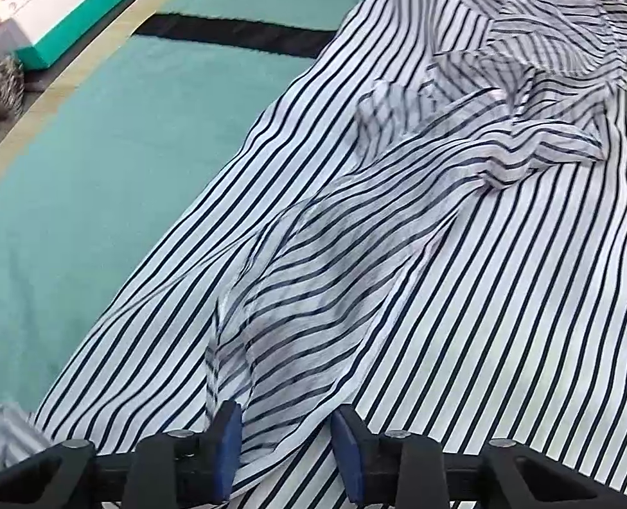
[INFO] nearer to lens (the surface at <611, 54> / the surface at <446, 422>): The surface at <446, 422>.
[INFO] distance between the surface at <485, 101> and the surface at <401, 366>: 13 centimeters.
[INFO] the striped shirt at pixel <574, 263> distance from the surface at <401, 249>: 7 centimeters.
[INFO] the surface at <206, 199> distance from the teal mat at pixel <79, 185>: 9 centimeters.
